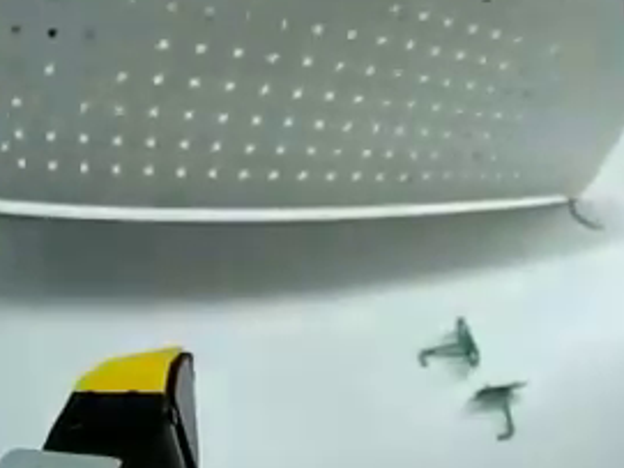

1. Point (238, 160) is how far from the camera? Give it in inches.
15.0
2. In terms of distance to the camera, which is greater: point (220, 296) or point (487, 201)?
point (487, 201)
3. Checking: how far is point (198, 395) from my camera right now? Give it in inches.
12.0
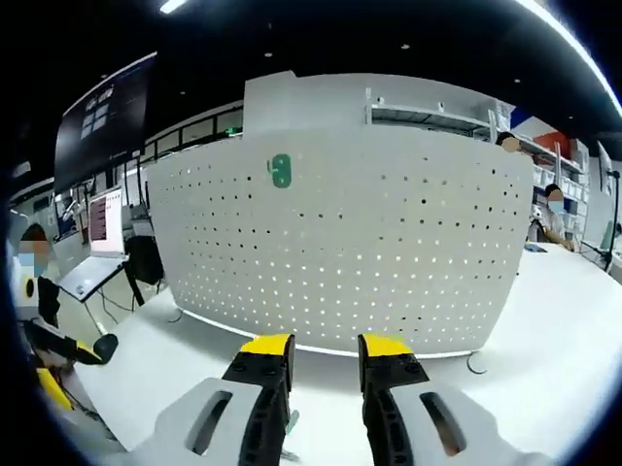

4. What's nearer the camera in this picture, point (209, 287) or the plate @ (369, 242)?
plate @ (369, 242)
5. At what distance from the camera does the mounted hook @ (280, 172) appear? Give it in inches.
10.0
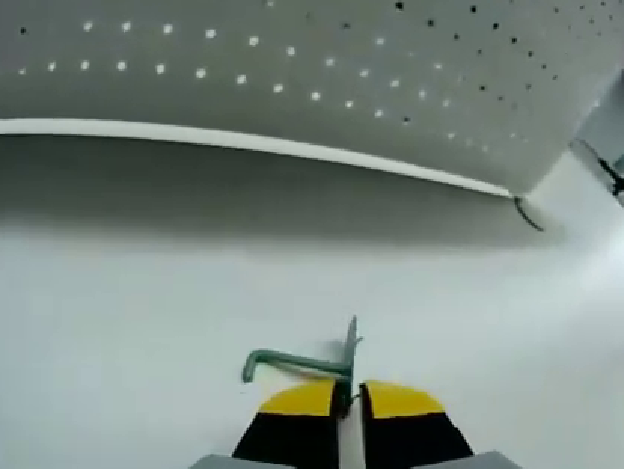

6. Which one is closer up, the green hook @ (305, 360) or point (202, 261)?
green hook @ (305, 360)
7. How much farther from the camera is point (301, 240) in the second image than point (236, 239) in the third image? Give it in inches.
4.5
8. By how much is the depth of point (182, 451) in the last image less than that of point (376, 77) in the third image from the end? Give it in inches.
10.6
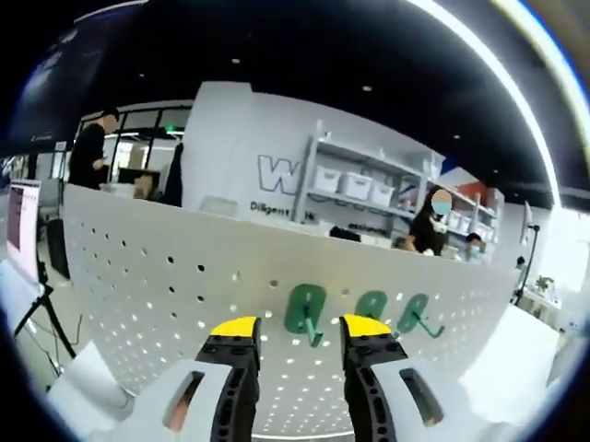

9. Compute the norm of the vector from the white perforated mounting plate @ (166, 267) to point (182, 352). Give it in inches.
3.6
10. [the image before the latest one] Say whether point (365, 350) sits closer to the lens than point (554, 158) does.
Yes.
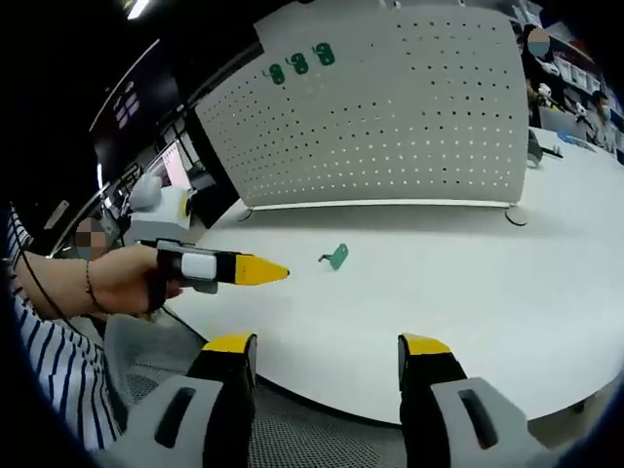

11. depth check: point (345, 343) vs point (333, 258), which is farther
point (333, 258)
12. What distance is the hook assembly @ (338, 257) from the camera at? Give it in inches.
12.6
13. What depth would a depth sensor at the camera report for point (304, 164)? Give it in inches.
16.6
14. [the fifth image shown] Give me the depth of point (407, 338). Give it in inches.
3.3
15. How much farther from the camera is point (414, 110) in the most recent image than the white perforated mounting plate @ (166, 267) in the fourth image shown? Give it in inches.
5.4
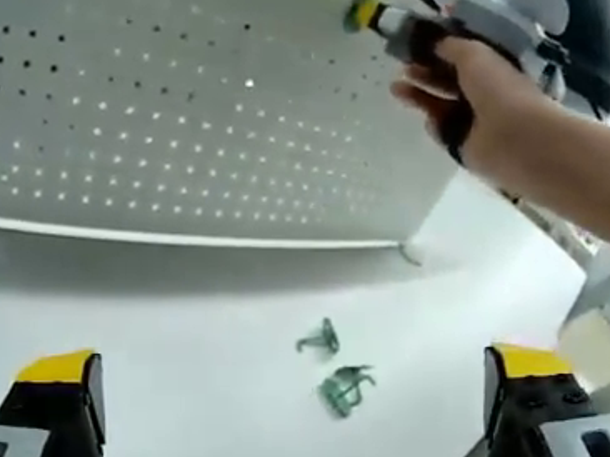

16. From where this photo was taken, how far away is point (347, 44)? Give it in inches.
13.1
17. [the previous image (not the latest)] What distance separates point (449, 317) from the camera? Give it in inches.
7.9
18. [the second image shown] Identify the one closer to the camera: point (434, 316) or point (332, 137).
point (332, 137)
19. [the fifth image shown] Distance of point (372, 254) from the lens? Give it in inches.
12.6
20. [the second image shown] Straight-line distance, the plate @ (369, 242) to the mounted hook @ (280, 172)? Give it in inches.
5.8
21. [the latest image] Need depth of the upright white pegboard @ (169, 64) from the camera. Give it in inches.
10.4
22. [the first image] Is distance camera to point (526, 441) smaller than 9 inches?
No.
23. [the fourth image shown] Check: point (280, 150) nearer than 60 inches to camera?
No.
